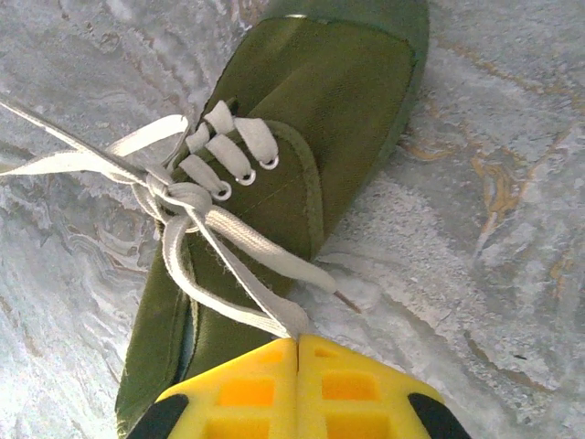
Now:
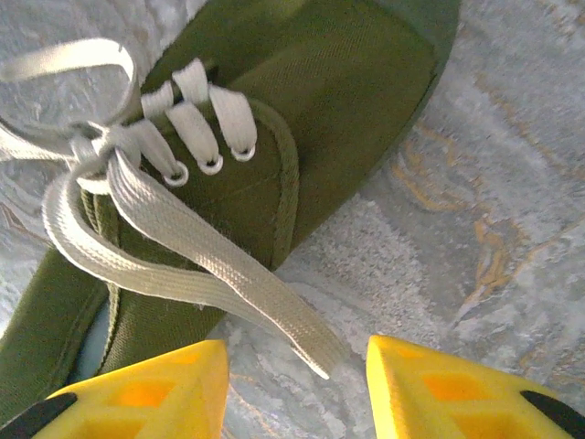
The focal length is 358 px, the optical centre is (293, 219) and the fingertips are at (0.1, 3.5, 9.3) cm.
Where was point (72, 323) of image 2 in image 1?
[170, 329]
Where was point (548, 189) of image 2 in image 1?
[530, 111]
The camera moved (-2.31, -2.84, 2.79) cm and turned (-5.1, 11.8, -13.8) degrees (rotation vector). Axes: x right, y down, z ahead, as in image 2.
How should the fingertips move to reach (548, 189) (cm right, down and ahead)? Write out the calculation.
Same point in image 1: (530, 111)
Lens distortion: small
Corrected for the turn = (530, 111) rotated by (5.1, -11.8, 13.8) degrees = (460, 136)
Parallax in x = 460 - 548 = -88 px
Pixels from centre = 460 - 293 = 167 px
Depth = (focal length * move right - pixels from centre * move ahead) / parallax = (358 * (-2.31) - 167 * 2.79) / (-88) = (-826.98 - 465.93) / (-88) = -1292.91 / (-88) = 14.7 cm
Right of the camera = (x - centre x) * depth / focal length = (548 - 293) * 14.7 / 358 = 10.5 cm
Down from the camera = (y - centre y) * depth / focal length = (189 - 219) * 14.7 / 358 = -1.2 cm
Offset = (right, down, depth) - fingertips = (10.5, -1.2, 14.7) - (0.1, 3.5, 9.3) = (10.4, -4.7, 5.4) cm
Would closing now pinch that exact spot? no
